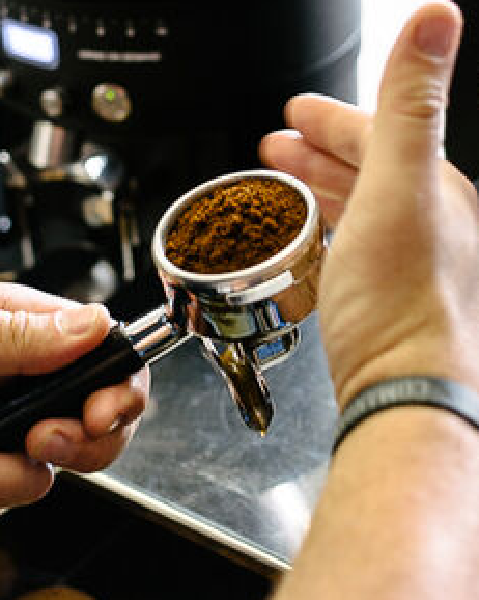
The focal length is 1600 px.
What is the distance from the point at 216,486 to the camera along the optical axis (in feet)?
3.66

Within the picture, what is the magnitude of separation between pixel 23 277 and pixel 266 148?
41 centimetres

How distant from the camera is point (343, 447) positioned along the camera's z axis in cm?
71

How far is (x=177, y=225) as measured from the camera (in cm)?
91

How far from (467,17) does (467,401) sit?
1.55ft

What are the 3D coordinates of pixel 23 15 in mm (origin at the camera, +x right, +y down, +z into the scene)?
(-156, -205, 1145)

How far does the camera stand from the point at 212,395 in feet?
3.98

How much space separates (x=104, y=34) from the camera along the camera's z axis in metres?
1.12

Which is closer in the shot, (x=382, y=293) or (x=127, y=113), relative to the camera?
(x=382, y=293)

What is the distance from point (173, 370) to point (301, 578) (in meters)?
0.60

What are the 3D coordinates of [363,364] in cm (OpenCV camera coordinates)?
(6, 3, 74)

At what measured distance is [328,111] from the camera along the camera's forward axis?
89 cm

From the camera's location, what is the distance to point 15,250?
57.4 inches

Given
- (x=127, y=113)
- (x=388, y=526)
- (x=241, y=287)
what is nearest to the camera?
(x=388, y=526)

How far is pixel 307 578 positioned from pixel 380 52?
3.29ft

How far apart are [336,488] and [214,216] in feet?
0.84

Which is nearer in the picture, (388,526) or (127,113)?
(388,526)

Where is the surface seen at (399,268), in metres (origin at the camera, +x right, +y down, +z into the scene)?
(0.07, -0.01, 0.74)

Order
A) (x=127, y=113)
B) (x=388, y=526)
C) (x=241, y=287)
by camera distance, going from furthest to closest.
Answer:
(x=127, y=113), (x=241, y=287), (x=388, y=526)

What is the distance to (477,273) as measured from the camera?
0.77 m

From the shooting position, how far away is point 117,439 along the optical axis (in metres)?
0.99

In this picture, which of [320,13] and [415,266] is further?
[320,13]

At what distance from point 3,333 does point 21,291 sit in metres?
0.08
